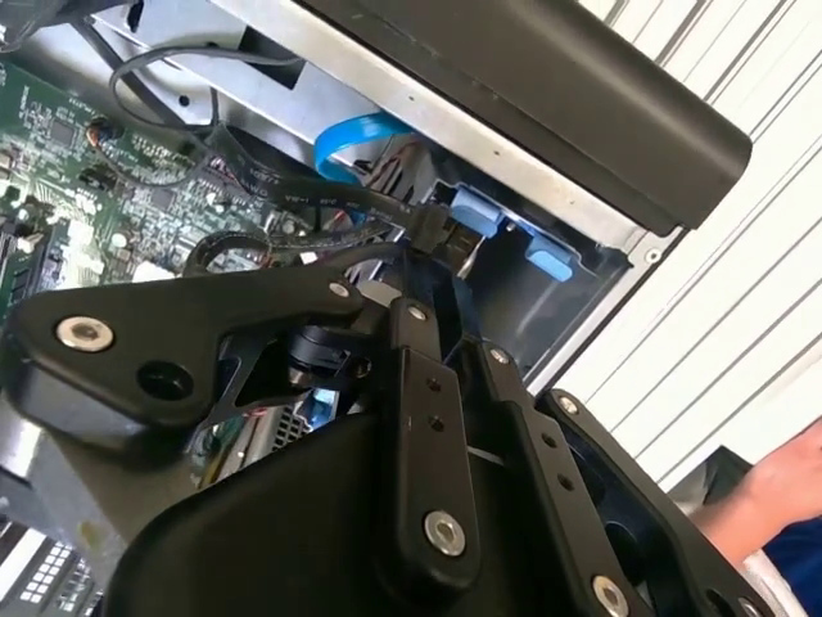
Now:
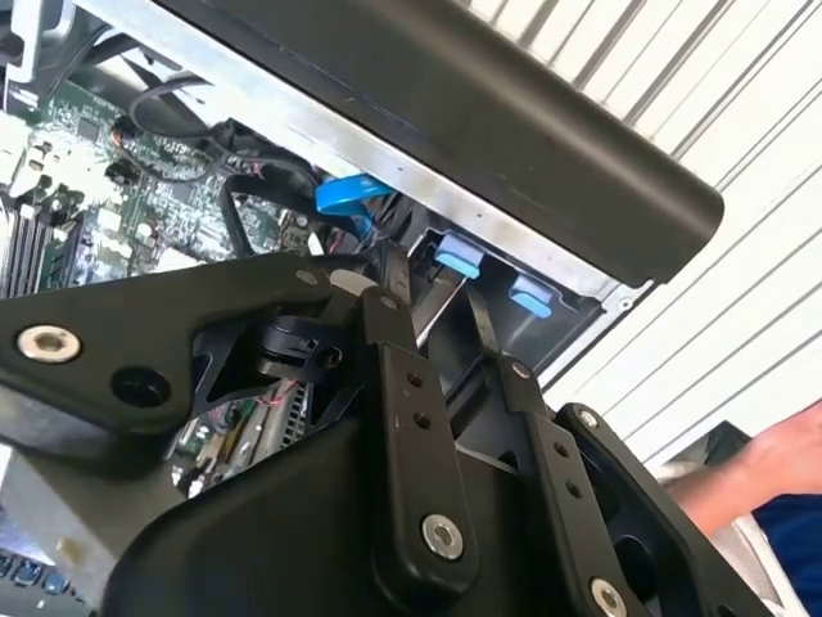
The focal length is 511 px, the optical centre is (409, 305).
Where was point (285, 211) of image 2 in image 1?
[271, 217]
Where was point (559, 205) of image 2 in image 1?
[582, 138]
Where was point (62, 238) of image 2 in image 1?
[27, 250]
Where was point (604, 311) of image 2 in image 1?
[630, 266]
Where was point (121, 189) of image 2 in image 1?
[95, 198]
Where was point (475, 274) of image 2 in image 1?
[493, 232]
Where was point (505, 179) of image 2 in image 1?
[524, 108]
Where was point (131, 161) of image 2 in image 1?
[108, 164]
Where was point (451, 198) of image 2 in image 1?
[466, 133]
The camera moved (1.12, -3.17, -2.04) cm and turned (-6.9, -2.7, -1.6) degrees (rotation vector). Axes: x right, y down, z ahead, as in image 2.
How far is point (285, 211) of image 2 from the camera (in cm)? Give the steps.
In image 1: (271, 217)
Lens distortion: small
With the camera's turn undone = (271, 217) rotated by (6.9, 2.7, 1.6) degrees = (296, 150)
Parallax in y = 150 - 211 = -61 px
Pixels from centre = 150 - 305 = -155 px
Depth = (focal length * move down - pixels from centre * move ahead) / parallax = (511 * (-3.17) - (-155) * (-2.04)) / (-61) = (-1619.87 - 316.2) / (-61) = -1936.07 / (-61) = 31.7 cm
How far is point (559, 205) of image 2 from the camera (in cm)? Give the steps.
In image 1: (582, 138)
Lens distortion: small
With the camera's turn undone = (582, 138) rotated by (6.9, 2.7, 1.6) degrees = (624, 69)
Parallax in y = 69 - 205 = -136 px
Pixels from centre = 69 - 305 = -236 px
Depth = (focal length * move down - pixels from centre * move ahead) / parallax = (511 * (-3.17) - (-236) * (-2.04)) / (-136) = (-1619.87 - 481.44) / (-136) = -2101.31 / (-136) = 15.5 cm
